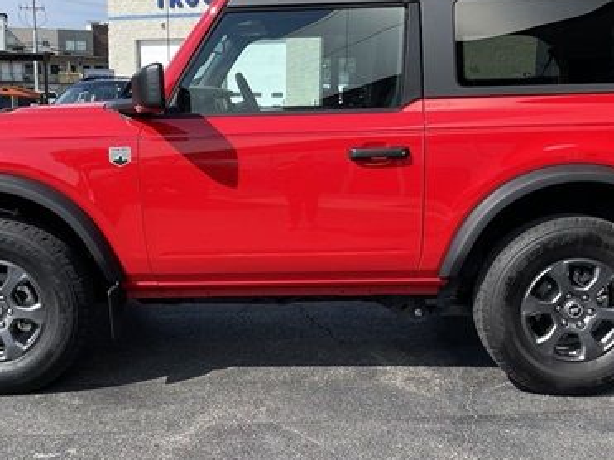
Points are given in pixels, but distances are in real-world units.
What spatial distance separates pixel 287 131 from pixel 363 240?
65 centimetres

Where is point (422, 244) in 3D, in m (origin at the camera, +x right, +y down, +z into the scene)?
(0.57, 0.07, 3.73)

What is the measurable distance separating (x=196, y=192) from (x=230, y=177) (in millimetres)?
186

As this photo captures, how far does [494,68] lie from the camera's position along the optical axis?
3697 millimetres

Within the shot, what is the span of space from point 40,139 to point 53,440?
4.62 ft

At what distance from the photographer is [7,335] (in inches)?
146

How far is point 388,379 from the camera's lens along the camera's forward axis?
4044mm

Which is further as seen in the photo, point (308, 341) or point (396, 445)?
point (308, 341)

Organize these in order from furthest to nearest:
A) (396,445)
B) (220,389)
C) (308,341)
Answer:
(308,341), (220,389), (396,445)

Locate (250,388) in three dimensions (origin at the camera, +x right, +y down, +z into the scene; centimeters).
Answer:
(-30, 83, 391)

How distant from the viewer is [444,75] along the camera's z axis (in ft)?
12.0

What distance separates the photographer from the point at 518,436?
11.2 feet

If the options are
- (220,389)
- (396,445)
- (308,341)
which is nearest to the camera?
(396,445)

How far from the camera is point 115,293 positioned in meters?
3.77

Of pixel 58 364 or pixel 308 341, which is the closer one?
pixel 58 364

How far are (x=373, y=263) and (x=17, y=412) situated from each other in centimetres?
188

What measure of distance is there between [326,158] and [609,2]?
1.58m

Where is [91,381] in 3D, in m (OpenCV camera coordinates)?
(-1.15, 0.81, 3.97)

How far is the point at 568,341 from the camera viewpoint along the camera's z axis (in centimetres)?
384

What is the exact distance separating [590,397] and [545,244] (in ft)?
2.79

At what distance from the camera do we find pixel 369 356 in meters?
4.40

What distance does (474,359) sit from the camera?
4.38 metres

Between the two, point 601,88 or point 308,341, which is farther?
point 308,341
